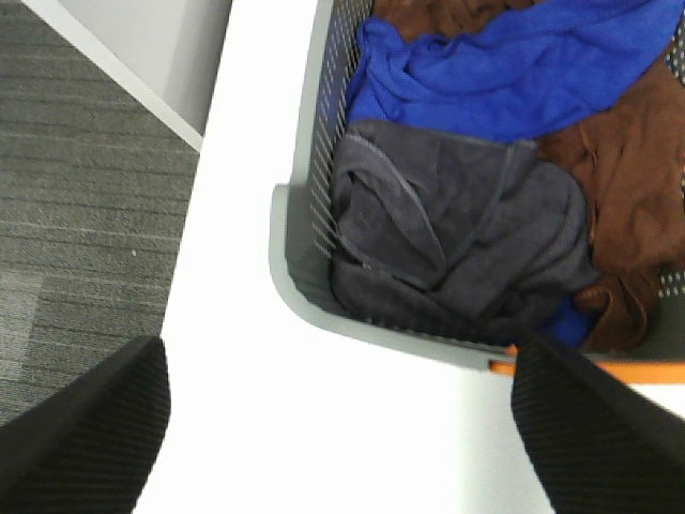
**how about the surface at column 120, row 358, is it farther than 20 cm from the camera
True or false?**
False.

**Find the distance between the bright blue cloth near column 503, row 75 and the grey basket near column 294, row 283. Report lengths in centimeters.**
27.4 cm.

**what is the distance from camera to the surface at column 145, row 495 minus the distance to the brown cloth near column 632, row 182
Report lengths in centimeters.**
7.9 cm.

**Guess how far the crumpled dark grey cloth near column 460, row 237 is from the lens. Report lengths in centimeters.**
40.4 cm.

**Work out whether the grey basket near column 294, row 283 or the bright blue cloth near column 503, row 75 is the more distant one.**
The bright blue cloth.

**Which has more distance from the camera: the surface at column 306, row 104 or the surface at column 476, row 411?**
The surface at column 476, row 411.

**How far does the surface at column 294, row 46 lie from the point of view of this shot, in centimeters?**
52.9 cm.

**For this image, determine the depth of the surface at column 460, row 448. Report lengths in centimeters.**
42.5 cm.

